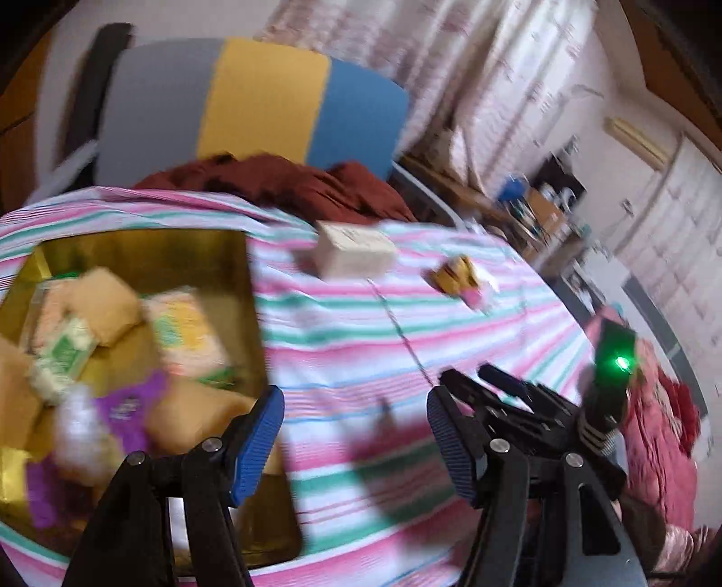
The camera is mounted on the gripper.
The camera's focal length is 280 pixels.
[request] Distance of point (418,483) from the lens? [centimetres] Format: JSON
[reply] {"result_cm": 19.9}
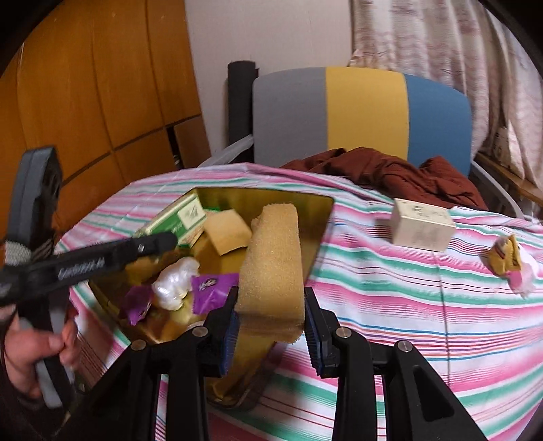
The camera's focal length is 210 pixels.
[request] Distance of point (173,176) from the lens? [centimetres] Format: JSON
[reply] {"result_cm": 63.0}
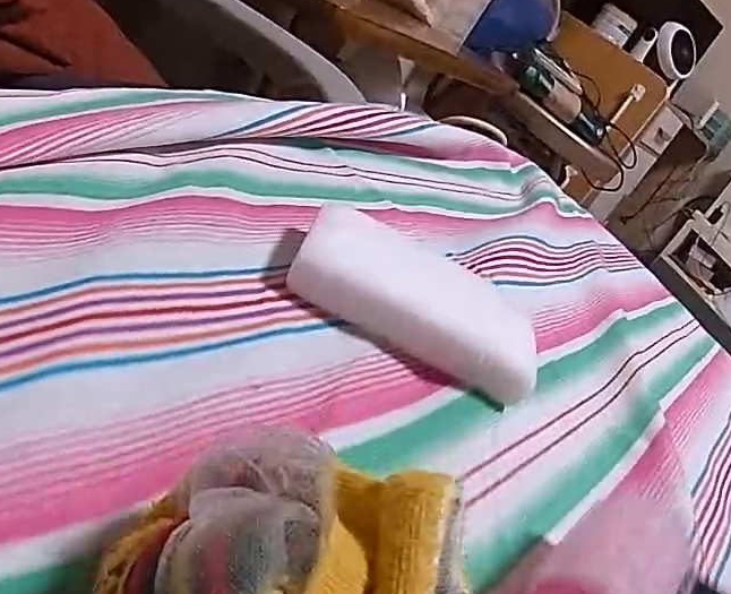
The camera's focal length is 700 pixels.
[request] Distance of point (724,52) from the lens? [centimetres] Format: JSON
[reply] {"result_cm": 250.8}
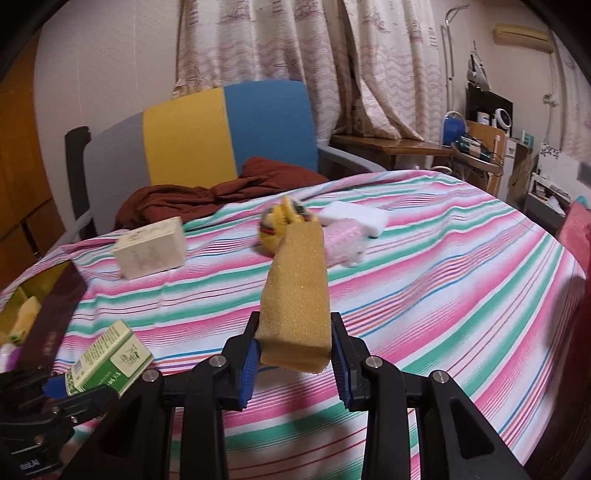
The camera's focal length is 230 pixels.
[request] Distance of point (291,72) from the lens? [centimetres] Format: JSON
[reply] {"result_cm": 86.6}
